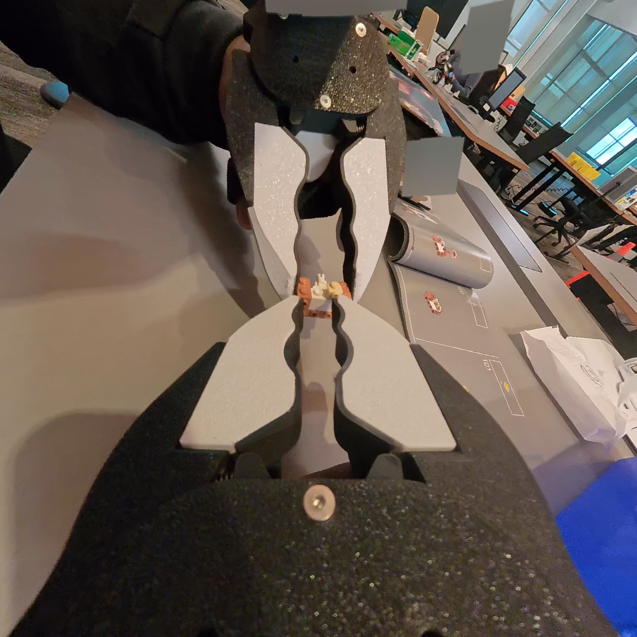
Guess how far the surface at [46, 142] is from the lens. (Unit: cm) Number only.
18.9
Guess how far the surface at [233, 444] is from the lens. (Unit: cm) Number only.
6.3
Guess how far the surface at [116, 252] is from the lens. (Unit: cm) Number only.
16.9
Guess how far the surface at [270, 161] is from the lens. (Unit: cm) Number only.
13.5
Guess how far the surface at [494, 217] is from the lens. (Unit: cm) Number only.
55.1
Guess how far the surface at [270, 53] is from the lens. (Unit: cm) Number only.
12.7
